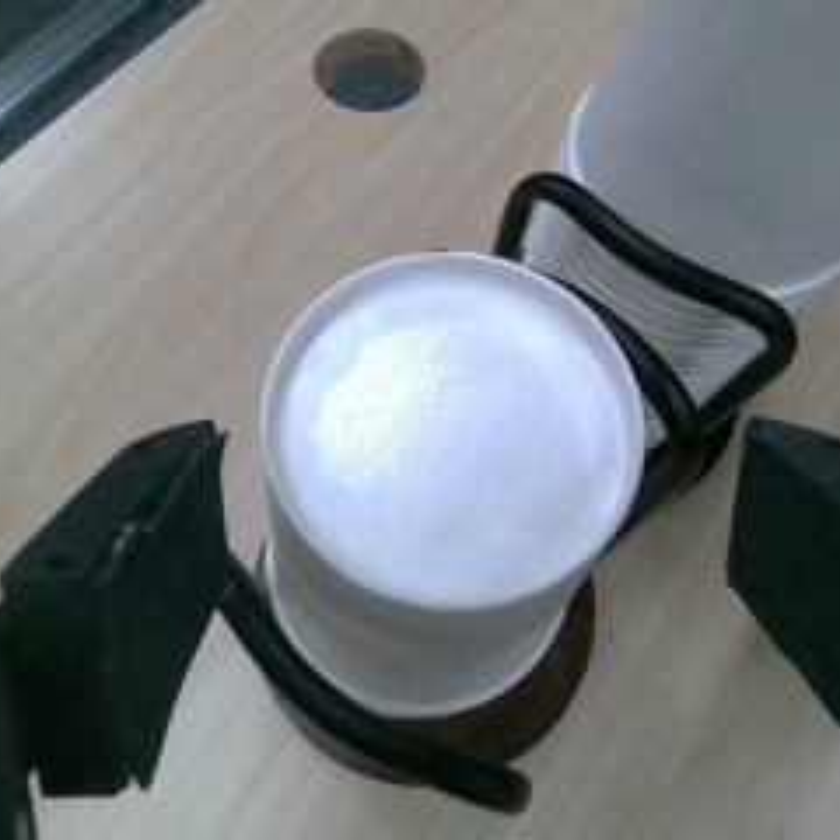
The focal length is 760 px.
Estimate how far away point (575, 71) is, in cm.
34.6
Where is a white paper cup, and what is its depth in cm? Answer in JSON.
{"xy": [453, 414], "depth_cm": 11.5}
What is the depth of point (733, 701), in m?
0.241
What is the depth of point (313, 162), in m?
0.316
